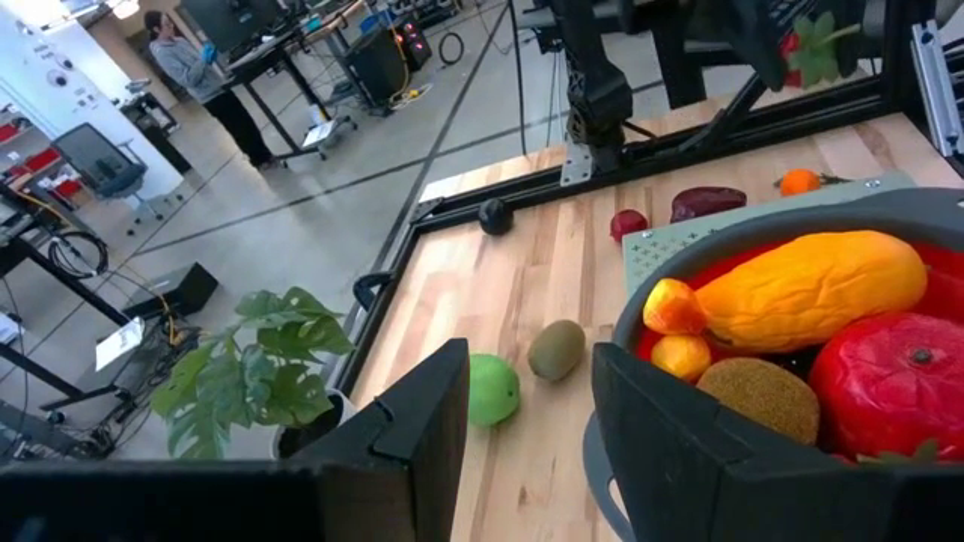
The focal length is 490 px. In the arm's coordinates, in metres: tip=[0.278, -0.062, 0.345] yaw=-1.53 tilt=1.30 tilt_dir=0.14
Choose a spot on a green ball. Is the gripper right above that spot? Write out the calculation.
Green ball: at (493, 378)
Spot straight below the gripper: below the image
Error right in the image ~ -0.106 m
Error up in the image ~ 0.264 m
Image right, in the arm's axes = (cos(yaw), sin(yaw)) = (cos(-1.53), sin(-1.53)) = (0.041, -0.999)
Image up, in the arm's axes = (-sin(yaw), cos(yaw)) = (0.999, 0.041)
Move = error right * image right + error up * image up = -0.106 * (0.041, -0.999) + 0.264 * (0.999, 0.041) = (0.259, 0.117) m
Goal = tip + move = (0.278, -0.062) + (0.259, 0.117) = (0.537, 0.055) m
Length of the move = sqrt(0.259**2 + 0.117**2) = 0.284 m
Lined up (within 0.02 m)? 0.284 >= 0.02, so no
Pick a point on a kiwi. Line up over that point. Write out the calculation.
Kiwi: at (758, 389)
Spot straight below the gripper: below the image
Error right in the image ~ 0.076 m
Error up in the image ~ 0.072 m
Image right, in the arm's axes = (cos(yaw), sin(yaw)) = (cos(-1.53), sin(-1.53)) = (0.041, -0.999)
Image up, in the arm's axes = (-sin(yaw), cos(yaw)) = (0.999, 0.041)
Move = error right * image right + error up * image up = 0.076 * (0.041, -0.999) + 0.072 * (0.999, 0.041) = (0.075, -0.073) m
Goal = tip + move = (0.278, -0.062) + (0.075, -0.073) = (0.353, -0.135) m
Length of the move = sqrt(0.075**2 + (-0.073)**2) = 0.105 m
Lined up before the move (within 0.02 m)? 0.105 >= 0.02, so no
